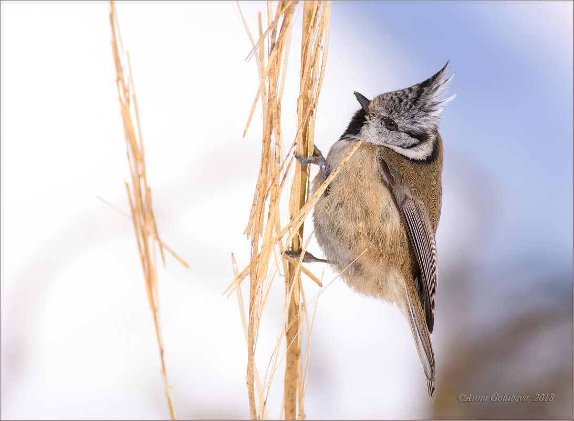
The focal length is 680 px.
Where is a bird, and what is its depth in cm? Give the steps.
Pixel: (387, 204)
Edges: (387, 93), (432, 399)
Size in the image = √((432 - 387)² + (399 - 93)²) = 309 px
Real size ≈ 10.4 cm
Depth = focal length · real size / size in the image = 680 · 10.4 / 309 = 22.9 cm
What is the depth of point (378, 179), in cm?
22.4
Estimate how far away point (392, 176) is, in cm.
22.4
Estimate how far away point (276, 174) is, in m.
0.179
